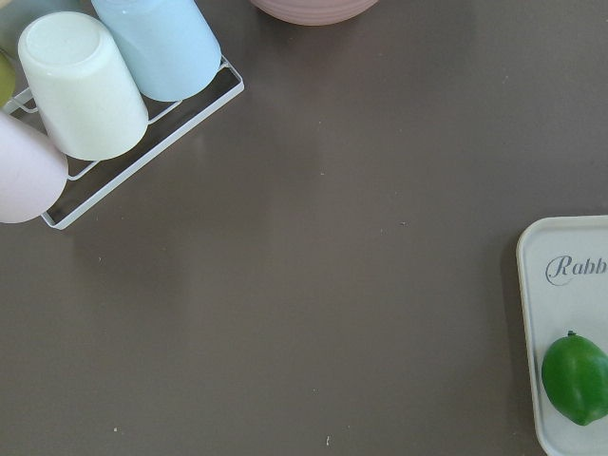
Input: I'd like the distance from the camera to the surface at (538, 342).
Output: 401 mm
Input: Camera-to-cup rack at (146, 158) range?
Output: 426 mm
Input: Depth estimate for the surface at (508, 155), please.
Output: 430 mm
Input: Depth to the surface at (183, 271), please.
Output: 411 mm
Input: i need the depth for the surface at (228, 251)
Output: 415 mm
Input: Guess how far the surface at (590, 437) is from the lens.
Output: 388 mm
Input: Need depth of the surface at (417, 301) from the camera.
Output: 408 mm
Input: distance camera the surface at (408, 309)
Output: 407 mm
